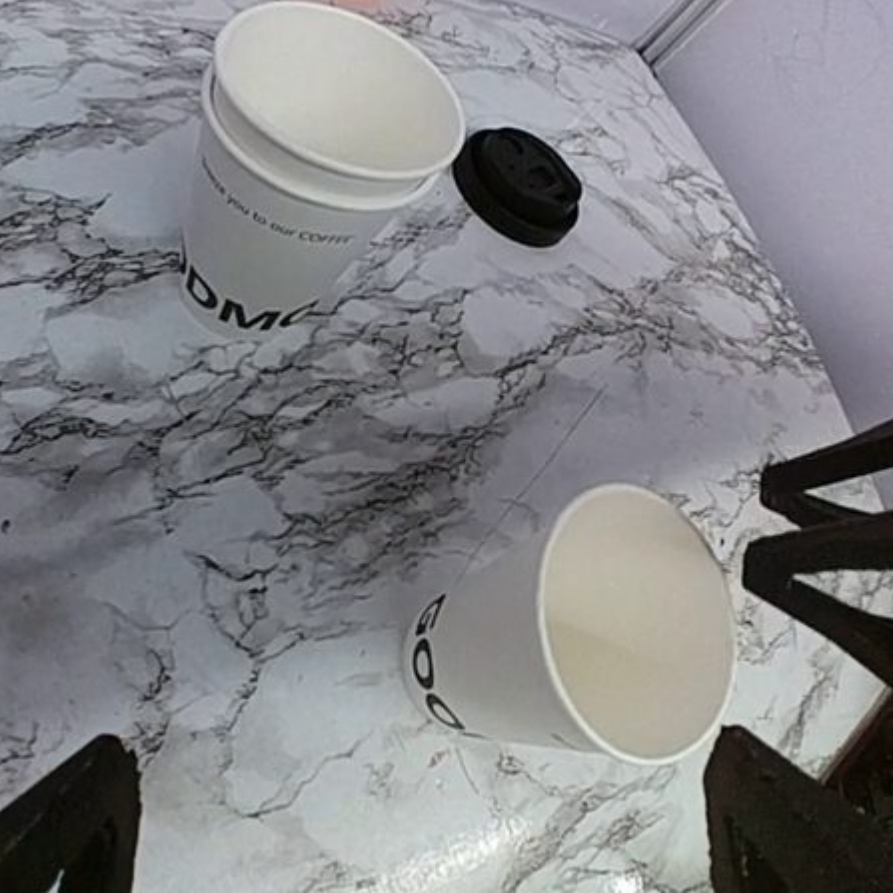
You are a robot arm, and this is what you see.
1. With the camera's rightward direction counted as positive, is the sideways correction the gripper needs to line up with the black lid positive or negative?
positive
2. Suppose the black lid stays put and the top cup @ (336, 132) is blown toward it. Would the top cup drift to the right in the photo?
yes
3. To touch the top cup, would the camera have to travel farther than the black lid is from it?
no
